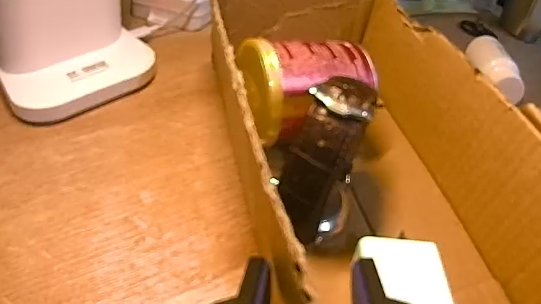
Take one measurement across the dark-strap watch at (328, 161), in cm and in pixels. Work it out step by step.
Physical size ≈ 2.5 cm
Endpoints: (290, 145), (350, 170)
Size in pixels = √((350 − 290)² + (170 − 145)²) = 65 px
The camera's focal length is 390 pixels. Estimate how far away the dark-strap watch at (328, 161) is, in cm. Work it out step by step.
Distance from the camera = focal length × physical size ÷ size in pixels = 390 × 2.5 ÷ 65 = 15.0 cm
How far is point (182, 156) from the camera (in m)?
0.198
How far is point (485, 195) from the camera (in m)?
0.187
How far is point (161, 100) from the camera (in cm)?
22.7
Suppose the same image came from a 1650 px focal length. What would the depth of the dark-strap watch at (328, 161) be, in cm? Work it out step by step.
Distance from the camera = focal length × physical size ÷ size in pixels = 1650 × 2.5 ÷ 65 = 63.5 cm
